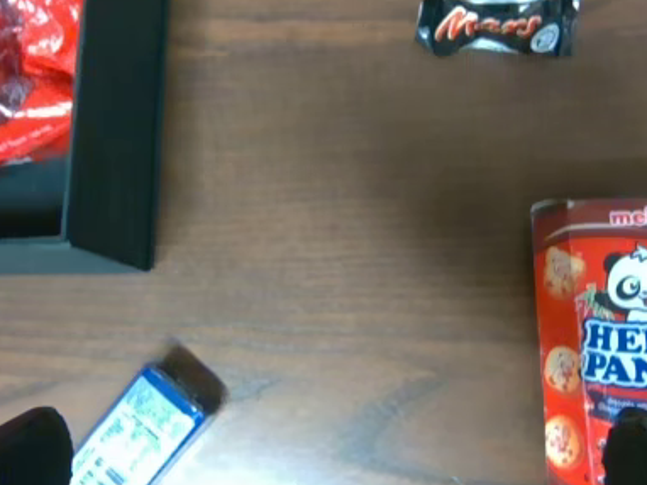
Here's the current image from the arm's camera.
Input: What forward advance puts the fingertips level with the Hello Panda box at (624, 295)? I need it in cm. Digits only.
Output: 12.9
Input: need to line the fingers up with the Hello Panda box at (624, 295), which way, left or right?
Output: right
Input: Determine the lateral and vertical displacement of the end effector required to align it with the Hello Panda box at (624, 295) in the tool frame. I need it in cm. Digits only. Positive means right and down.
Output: 12.0, 4.1
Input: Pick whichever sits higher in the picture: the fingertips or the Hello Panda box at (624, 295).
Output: the Hello Panda box at (624, 295)
